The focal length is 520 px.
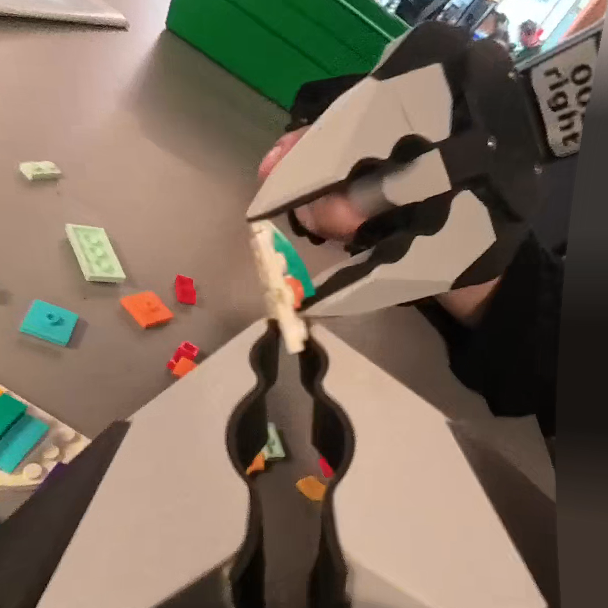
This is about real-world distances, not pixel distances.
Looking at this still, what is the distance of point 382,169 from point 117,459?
175 millimetres

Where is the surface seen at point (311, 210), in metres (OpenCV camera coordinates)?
(0.003, -0.042, 0.253)

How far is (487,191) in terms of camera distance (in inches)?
8.51

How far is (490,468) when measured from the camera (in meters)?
0.083

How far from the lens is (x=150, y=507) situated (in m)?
0.074

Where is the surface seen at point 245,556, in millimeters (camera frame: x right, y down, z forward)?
(-8, 35, 67)

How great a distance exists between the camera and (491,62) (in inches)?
8.68

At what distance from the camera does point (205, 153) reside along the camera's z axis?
1.213ft

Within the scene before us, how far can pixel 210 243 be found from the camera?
29.0cm

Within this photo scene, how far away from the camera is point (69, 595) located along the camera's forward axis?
6.1 cm

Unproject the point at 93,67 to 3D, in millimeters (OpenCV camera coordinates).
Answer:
(-142, -154, 371)

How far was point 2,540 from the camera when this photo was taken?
68 millimetres

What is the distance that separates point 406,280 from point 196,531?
4.56 inches

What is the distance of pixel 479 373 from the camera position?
1.068 ft
